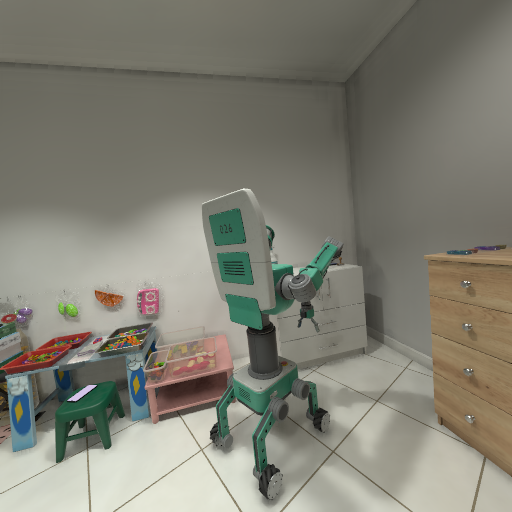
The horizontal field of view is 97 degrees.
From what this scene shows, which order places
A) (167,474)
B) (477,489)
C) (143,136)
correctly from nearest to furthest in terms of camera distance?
(477,489)
(167,474)
(143,136)

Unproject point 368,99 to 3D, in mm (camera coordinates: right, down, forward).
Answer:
(1001, -1393, 2012)

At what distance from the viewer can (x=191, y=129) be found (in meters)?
1.971

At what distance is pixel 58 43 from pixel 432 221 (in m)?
2.869

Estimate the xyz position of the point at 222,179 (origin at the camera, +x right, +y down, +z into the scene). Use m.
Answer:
(-0.304, -0.695, 2.054)

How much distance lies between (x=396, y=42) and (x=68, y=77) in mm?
2510

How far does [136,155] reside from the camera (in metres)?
1.883

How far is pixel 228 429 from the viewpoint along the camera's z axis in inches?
48.96

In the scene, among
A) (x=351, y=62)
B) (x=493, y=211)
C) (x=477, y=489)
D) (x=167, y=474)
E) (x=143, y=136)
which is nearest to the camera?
(x=477, y=489)

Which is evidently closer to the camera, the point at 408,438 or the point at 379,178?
the point at 408,438

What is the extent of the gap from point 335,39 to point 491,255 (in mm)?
1890

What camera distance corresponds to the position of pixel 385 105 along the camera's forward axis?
6.063 feet

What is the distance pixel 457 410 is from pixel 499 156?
1334 mm

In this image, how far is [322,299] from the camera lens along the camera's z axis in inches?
74.06

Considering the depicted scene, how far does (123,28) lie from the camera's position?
1.497m

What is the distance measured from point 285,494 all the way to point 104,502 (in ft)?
2.725

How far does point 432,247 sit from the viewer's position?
1.608m

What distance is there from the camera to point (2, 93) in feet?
5.445

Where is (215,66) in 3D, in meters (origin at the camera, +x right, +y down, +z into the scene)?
(-0.341, -1.594, 1.901)

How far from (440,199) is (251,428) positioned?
190.6 centimetres

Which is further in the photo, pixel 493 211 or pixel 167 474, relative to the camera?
pixel 493 211

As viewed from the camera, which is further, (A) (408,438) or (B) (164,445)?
(B) (164,445)

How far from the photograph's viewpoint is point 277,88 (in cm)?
212.6
